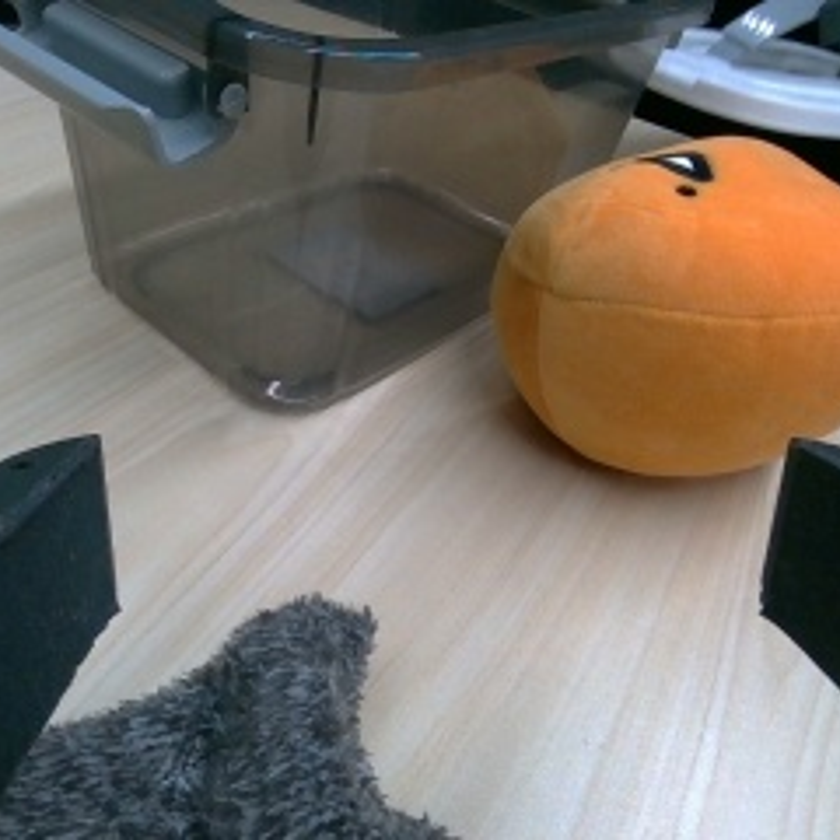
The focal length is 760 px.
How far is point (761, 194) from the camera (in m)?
0.212
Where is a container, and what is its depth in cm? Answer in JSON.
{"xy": [323, 141], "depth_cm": 19.4}
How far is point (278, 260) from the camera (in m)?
0.224
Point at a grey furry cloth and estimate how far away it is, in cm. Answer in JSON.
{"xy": [229, 757], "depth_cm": 15.1}
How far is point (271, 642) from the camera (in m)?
0.168
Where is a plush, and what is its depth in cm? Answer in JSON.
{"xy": [719, 295], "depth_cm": 20.6}
